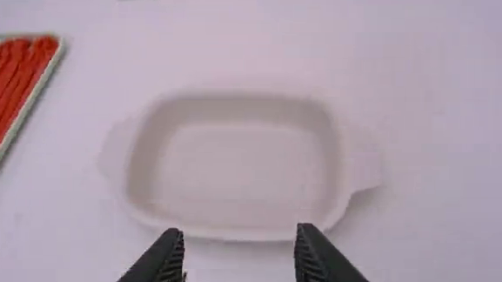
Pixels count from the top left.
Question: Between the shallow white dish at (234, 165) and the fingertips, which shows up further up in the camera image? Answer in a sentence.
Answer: The shallow white dish at (234, 165) is further up in the camera image.

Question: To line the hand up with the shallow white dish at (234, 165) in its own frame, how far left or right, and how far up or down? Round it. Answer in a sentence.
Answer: You'd move 0.01 metres left and 0.11 metres down.

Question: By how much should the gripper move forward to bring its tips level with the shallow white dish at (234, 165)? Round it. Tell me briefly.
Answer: Something like 0.21 metres.

